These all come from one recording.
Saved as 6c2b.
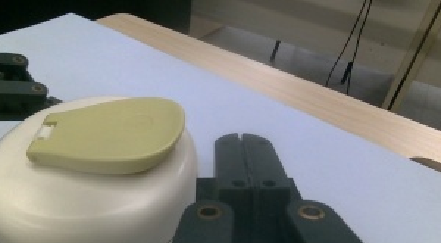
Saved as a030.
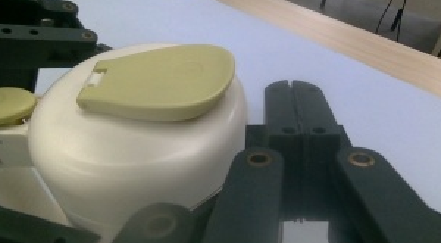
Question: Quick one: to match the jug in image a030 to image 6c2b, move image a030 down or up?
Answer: Down

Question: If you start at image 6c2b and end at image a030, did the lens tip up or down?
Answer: Down

